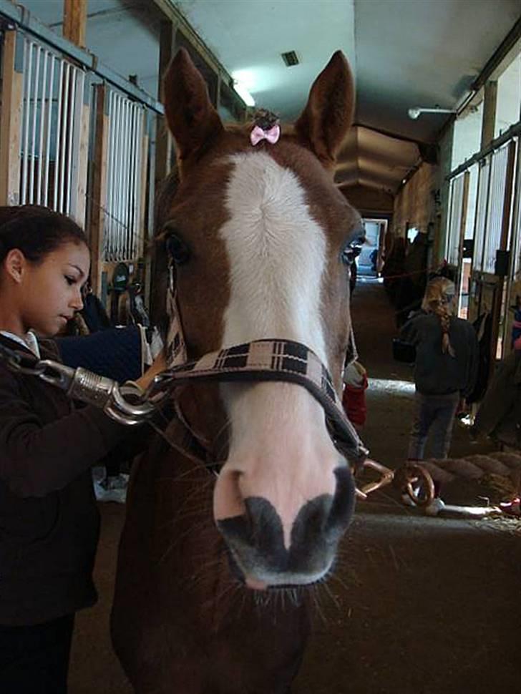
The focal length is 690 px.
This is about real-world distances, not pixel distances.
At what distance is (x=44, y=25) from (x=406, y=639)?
288 centimetres

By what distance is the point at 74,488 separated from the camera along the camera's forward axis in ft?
4.48

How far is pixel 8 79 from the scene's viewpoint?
8.92 ft

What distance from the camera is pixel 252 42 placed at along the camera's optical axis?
613cm

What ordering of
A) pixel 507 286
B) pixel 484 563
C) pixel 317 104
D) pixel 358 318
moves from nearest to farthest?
pixel 317 104 < pixel 484 563 < pixel 507 286 < pixel 358 318

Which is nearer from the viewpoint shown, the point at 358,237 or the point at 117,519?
the point at 358,237

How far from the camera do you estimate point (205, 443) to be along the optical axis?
1146mm

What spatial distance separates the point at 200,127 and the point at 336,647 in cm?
183

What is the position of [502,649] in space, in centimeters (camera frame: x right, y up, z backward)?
(83, -104, -237)

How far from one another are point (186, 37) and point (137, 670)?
16.4ft

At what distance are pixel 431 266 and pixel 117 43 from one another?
581 cm

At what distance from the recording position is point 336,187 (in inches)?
48.6

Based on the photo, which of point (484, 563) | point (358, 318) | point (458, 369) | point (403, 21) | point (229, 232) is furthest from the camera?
point (358, 318)

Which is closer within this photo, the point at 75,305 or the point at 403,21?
the point at 75,305

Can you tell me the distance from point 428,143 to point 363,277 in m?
14.0

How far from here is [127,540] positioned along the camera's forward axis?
1.55 meters

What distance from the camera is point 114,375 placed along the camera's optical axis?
2.08m

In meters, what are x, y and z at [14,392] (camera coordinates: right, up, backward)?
(-0.45, -0.08, -1.25)

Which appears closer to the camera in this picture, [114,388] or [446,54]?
[114,388]

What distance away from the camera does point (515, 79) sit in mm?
6223

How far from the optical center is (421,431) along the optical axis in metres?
4.11

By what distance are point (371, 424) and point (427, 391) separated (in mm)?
1453

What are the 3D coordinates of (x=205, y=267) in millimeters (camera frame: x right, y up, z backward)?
(-85, 123, -1065)
